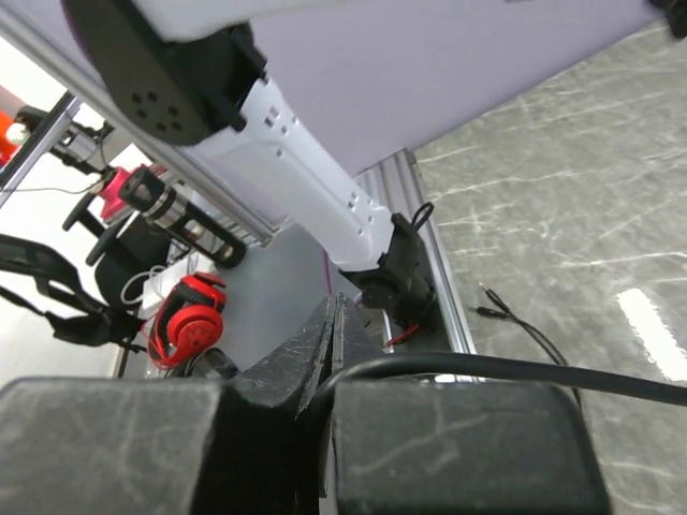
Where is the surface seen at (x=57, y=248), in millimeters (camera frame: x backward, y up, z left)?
(-1817, 30, 1279)

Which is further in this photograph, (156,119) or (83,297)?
(83,297)

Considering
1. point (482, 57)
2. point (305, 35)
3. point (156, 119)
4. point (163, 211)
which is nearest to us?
point (156, 119)

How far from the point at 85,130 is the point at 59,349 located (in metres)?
1.760

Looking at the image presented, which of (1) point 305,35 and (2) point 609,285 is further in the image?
(1) point 305,35

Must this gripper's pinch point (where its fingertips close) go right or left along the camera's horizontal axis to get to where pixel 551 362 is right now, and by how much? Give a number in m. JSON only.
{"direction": "right", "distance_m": 0.207}

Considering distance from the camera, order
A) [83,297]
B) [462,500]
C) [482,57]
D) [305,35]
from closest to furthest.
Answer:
[462,500], [305,35], [482,57], [83,297]

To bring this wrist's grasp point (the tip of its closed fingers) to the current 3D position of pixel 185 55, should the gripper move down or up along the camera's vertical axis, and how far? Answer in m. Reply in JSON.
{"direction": "up", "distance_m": 0.135}

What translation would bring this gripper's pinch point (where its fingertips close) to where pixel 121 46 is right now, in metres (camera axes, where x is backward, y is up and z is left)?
(-0.080, 0.133, 0.121)

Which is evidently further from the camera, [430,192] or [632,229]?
[430,192]

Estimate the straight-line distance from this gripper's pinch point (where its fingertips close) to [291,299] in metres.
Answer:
0.539

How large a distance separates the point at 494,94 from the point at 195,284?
0.572 meters

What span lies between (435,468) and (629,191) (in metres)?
0.545

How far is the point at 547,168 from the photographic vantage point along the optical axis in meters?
0.547

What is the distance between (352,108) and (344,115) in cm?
1.7

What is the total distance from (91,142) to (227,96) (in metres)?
0.602

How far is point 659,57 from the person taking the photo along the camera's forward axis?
1.782ft

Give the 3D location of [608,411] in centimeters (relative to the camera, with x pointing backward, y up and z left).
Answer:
(-37.5, -14.0, -23.1)

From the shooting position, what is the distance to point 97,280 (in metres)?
1.578

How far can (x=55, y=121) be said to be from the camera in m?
0.673

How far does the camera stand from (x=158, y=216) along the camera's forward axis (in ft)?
2.244

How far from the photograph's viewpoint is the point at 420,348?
503 mm

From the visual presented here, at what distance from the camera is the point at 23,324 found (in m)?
1.953

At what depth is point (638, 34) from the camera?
0.582 m

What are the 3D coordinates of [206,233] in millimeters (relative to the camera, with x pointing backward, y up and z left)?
(-756, 39, 260)

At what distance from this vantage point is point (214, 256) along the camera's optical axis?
79.4cm

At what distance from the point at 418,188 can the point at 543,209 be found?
0.652 feet
